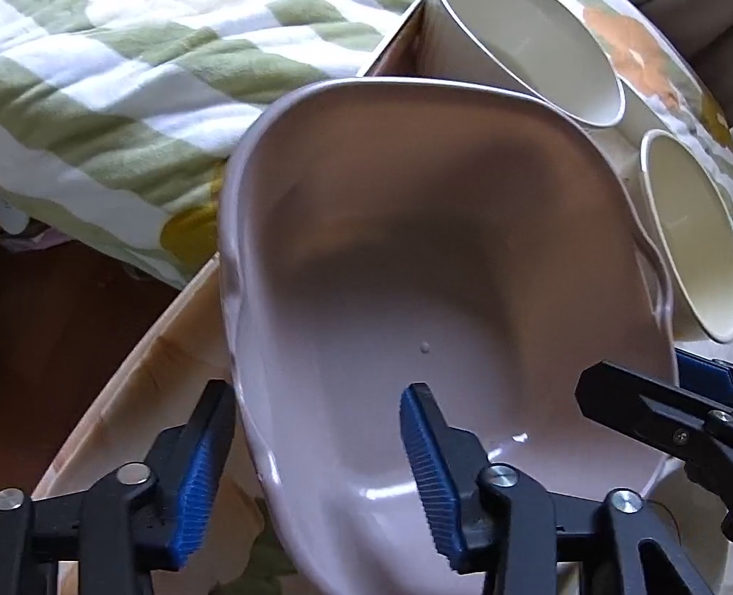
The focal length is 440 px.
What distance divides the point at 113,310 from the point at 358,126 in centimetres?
83.8

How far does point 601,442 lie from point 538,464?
0.087ft

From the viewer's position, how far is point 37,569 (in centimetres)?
5.0

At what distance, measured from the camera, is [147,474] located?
0.071 metres

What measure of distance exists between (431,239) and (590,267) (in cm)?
6.6

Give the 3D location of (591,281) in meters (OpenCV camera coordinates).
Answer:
(0.089, -0.005, 0.156)

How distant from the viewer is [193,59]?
13.87 inches

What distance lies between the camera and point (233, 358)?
0.086m

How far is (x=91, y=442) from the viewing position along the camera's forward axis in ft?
0.342

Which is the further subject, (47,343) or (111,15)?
(47,343)

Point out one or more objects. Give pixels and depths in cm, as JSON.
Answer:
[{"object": "flowered quilt", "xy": [92, 12], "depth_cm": 34.6}, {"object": "wavy handle", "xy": [658, 279], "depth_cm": 14.1}]

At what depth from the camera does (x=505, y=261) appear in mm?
177

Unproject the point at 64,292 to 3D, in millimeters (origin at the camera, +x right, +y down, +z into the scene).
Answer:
(-623, -5, 752)

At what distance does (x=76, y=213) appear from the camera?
38.3 cm

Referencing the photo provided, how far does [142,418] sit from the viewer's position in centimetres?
11.9

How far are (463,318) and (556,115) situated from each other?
0.282 feet

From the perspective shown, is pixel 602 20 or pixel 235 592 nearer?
pixel 235 592

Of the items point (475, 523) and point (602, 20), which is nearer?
point (475, 523)
